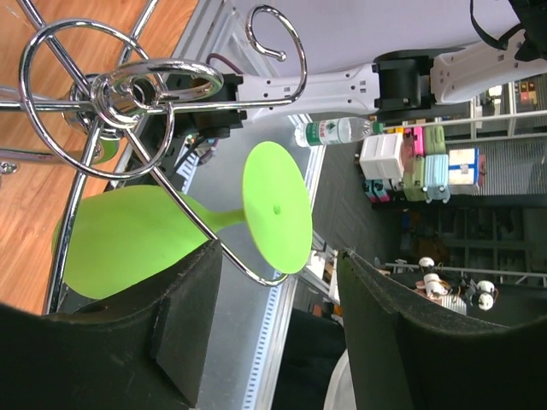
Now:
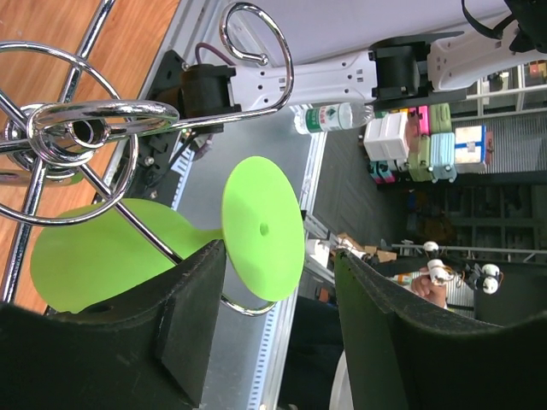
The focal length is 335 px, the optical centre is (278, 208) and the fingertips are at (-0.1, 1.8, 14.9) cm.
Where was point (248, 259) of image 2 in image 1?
[264, 231]
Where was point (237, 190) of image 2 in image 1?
[254, 170]
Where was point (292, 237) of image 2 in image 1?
[302, 220]
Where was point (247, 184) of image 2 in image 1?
[263, 166]
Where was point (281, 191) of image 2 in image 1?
[293, 177]
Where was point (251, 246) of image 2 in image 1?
[266, 222]
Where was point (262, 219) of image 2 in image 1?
[276, 200]
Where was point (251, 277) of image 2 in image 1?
[267, 247]
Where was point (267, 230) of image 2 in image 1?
[279, 210]
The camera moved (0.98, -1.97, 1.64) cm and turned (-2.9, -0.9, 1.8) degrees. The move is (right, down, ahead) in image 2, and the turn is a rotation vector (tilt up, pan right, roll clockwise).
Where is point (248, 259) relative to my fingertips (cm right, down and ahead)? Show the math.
Same point in image 1: (264, 231)
Lens distortion: small
With the camera's turn undone = (264, 231) rotated by (2.9, 0.9, -1.8) degrees = (270, 214)
Disparity in y = 214 - 259 = -45 px
Pixels from centre = 214 - 208 = 6 px
Depth = (focal length * move down - pixels from centre * move ahead) / disparity = (335 * (-1.97) - 6 * 1.64) / (-45) = (-659.95 - 9.84) / (-45) = -669.79 / (-45) = 14.9 cm
Right of the camera = (x - centre x) * depth / focal length = (248 - 278) * 14.9 / 335 = -1.3 cm
Down from the camera = (y - centre y) * depth / focal length = (259 - 208) * 14.9 / 335 = 2.3 cm
From the fingertips = (right, down, depth) - fingertips = (-1.3, 2.3, 14.9) - (-0.1, 1.8, 14.9) = (-1.2, 0.5, 0.0) cm
Would the fingertips close on that exact spot? yes
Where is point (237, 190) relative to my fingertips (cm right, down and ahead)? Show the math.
Same point in image 1: (254, 170)
Lens distortion: small
With the camera's turn undone = (254, 170) rotated by (2.9, 0.9, -1.8) degrees = (258, 153)
Disparity in y = 153 - 190 = -37 px
Pixels from centre = 153 - 208 = -55 px
Depth = (focal length * move down - pixels from centre * move ahead) / disparity = (335 * (-1.97) - (-55) * 1.64) / (-37) = (-659.95 - (-90.2)) / (-37) = -569.75 / (-37) = 15.4 cm
Right of the camera = (x - centre x) * depth / focal length = (237 - 278) * 15.4 / 335 = -1.9 cm
Down from the camera = (y - centre y) * depth / focal length = (190 - 208) * 15.4 / 335 = -0.8 cm
From the fingertips = (right, down, depth) - fingertips = (-1.9, -0.8, 15.4) - (-0.1, 1.8, 14.9) = (-1.8, -2.6, 0.5) cm
Would the fingertips close on that exact spot? no
